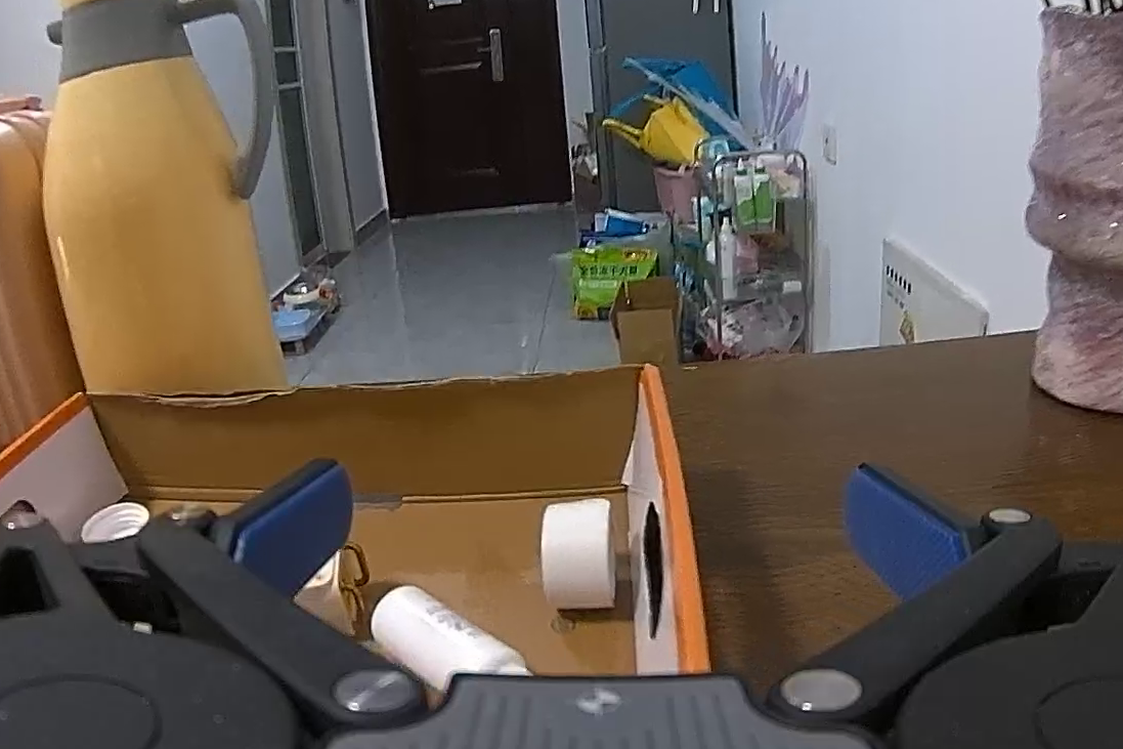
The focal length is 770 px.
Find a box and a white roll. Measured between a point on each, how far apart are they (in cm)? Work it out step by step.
Box: at (375, 420), depth ≈ 36.9 cm
White roll: at (576, 553), depth ≈ 27.8 cm
Difference in the image plane ≈ 11.0 cm
Depth difference = 36.9 - 27.8 = 9.1 cm
Distance = √(difference in the image plane² + depth difference²) = √(11.0² + 9.1²) = 14.3 cm
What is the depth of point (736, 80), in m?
2.775
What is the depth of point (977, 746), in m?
0.045
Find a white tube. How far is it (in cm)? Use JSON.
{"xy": [446, 637], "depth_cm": 24.6}
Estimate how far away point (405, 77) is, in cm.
448.8
